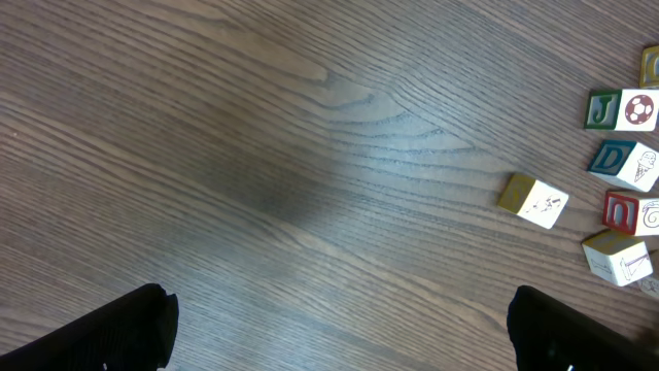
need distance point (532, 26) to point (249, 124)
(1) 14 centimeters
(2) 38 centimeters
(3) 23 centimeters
3
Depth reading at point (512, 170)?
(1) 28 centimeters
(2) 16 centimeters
1
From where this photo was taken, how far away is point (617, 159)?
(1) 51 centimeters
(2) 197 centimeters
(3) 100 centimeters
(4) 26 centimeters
4
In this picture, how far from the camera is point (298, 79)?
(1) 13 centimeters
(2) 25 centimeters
2
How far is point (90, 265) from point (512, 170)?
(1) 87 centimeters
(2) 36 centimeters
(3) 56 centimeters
2
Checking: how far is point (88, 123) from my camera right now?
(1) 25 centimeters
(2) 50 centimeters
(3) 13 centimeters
1
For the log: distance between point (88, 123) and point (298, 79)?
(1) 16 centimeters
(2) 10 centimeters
1
